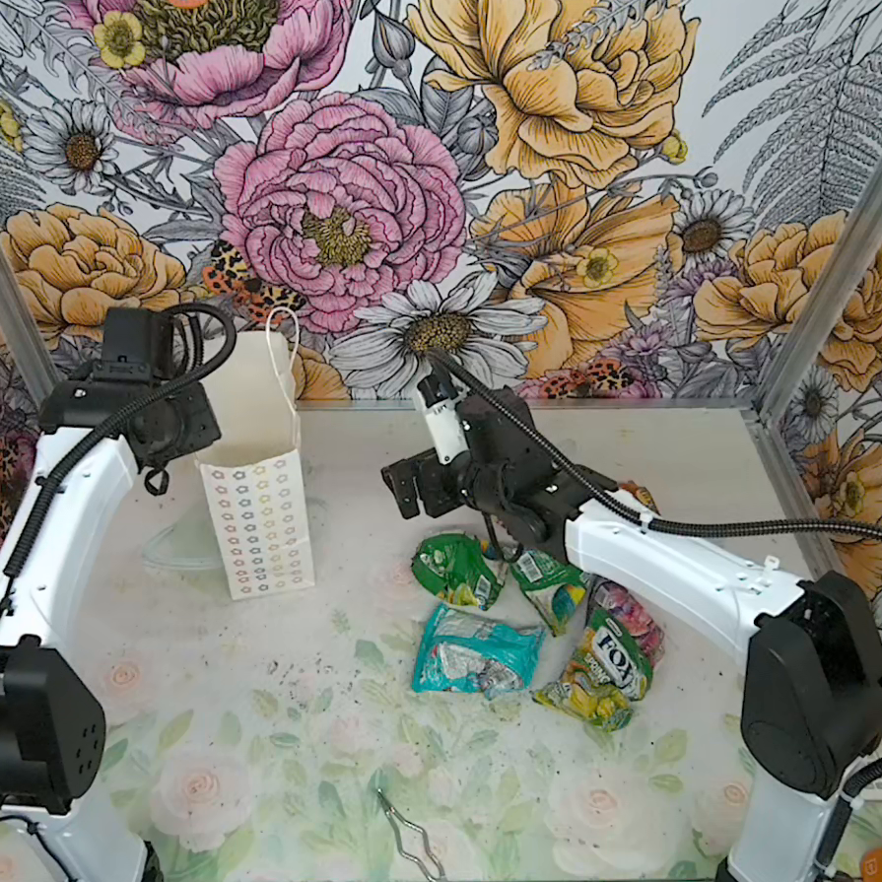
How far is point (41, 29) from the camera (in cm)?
84.2
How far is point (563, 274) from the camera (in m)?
1.090
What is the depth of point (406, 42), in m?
0.860
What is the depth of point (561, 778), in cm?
86.2
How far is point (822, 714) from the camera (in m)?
0.484
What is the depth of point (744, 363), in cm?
122.4
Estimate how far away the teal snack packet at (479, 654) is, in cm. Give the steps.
Physical size ≈ 9.8 cm
Edges: (470, 693), (488, 615)
Size in the image = √((488 − 470)² + (693 − 615)²) = 80 px
Focal length ≈ 750 px
Distance from the camera = focal length × physical size ÷ size in the image = 750 × 9.8 ÷ 80 = 91.9 cm
